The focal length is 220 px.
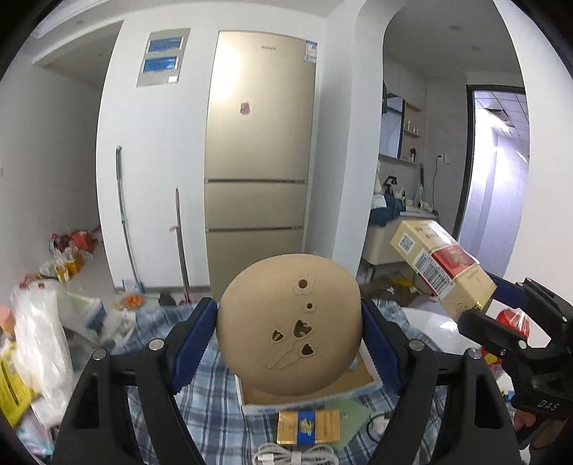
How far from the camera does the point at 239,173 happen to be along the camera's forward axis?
101.5 centimetres

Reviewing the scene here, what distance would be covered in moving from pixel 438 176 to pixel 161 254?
2.59 metres

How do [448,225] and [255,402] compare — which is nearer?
[255,402]

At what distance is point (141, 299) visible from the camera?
1.48 metres

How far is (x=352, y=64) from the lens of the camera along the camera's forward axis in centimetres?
99.1

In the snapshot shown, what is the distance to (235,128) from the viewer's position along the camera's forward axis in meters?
0.93

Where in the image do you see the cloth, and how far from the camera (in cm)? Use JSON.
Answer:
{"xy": [218, 401], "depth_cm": 27.0}

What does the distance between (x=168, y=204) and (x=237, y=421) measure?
1.53 metres

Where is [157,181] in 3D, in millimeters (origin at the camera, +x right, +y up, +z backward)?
(-928, 431, -1347)

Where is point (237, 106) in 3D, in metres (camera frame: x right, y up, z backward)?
(-0.230, 0.641, -0.885)

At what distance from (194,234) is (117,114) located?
1161mm

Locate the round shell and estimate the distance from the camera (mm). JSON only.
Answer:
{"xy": [288, 324], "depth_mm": 106}

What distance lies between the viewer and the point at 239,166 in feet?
3.29

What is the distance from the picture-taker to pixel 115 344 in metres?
0.30

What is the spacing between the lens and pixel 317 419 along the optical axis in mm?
232

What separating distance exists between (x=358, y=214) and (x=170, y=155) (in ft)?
4.46

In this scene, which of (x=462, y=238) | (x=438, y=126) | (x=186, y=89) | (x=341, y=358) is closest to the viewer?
(x=341, y=358)

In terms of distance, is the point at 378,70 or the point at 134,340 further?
the point at 378,70

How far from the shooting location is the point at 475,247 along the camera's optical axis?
2.54 meters
